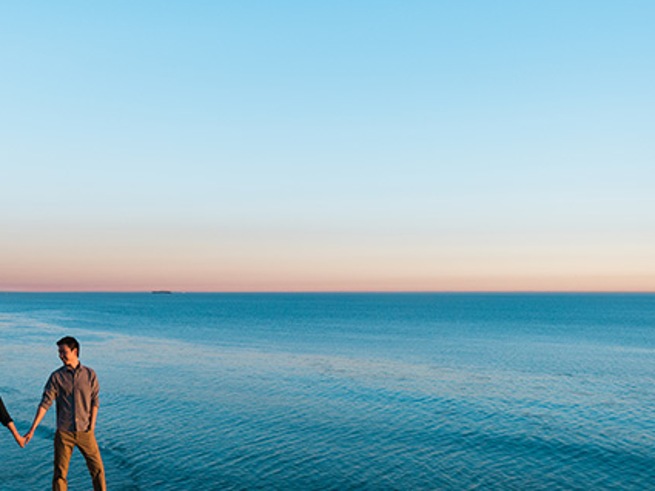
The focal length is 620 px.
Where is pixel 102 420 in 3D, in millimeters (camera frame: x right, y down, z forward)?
(-12058, 9377, 32559)

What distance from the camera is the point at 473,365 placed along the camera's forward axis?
61.1m

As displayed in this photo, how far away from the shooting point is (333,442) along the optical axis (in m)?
29.4

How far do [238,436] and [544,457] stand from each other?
13.3 meters

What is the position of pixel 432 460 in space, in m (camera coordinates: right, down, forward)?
(4.06, 8.79, 27.18)

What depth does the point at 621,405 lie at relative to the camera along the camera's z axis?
42.5m

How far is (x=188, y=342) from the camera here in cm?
7932

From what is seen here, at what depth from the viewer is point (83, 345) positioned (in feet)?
243

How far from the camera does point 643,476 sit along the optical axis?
2659 centimetres

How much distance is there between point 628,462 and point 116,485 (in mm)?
20777

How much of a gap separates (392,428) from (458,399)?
34.6ft

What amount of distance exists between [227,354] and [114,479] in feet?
141

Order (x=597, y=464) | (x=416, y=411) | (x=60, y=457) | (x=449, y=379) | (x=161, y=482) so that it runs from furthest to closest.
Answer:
(x=449, y=379) > (x=416, y=411) > (x=597, y=464) > (x=161, y=482) > (x=60, y=457)

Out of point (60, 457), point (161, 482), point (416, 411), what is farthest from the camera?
point (416, 411)

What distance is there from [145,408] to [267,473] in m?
14.0

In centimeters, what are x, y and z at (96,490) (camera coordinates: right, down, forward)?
(-450, 473, 1190)

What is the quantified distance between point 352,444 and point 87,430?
63.9 feet

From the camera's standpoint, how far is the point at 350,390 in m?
44.5

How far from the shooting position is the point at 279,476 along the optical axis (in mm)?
24219

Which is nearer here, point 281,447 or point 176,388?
point 281,447

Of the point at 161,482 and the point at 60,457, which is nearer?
the point at 60,457

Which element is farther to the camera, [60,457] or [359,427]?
[359,427]

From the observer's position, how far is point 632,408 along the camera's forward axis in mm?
41474
